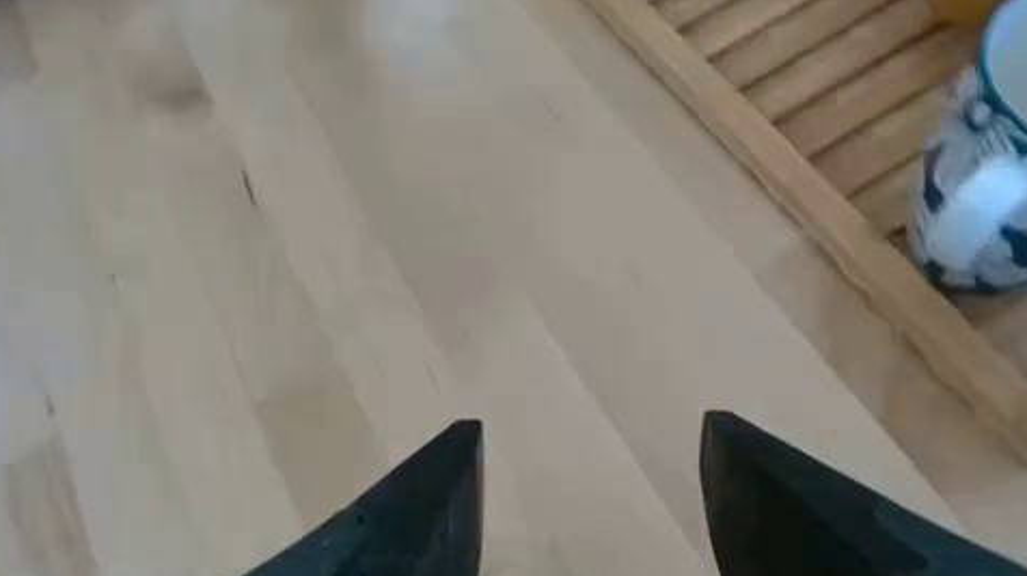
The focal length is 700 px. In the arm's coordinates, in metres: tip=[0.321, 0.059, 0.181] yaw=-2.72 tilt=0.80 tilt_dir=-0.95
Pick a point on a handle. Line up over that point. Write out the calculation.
Handle: pixel (1008, 180)
Going straight down, the gripper lands at: (651, 572)
Gap right in the picture ≈ 0.128 m
Gap up in the picture ≈ 0.112 m
Picture right, in the arm's axes = (cos(yaw), sin(yaw)) = (cos(-2.72), sin(-2.72)) = (-0.912, -0.409)
Picture up, in the arm's axes = (-sin(yaw), cos(yaw)) = (0.409, -0.912)
Move = gap right × picture right + gap up × picture up = 0.128 × (-0.912, -0.409) + 0.112 × (0.409, -0.912) = (-0.071, -0.154) m
Target = tip + move = (0.321, 0.059) + (-0.071, -0.154) = (0.250, -0.095) m
Distance to move = √((-0.071)² + (-0.154)²) = 0.170 m
Already lined up (within 0.02 m)? 0.170 ≥ 0.02, so no
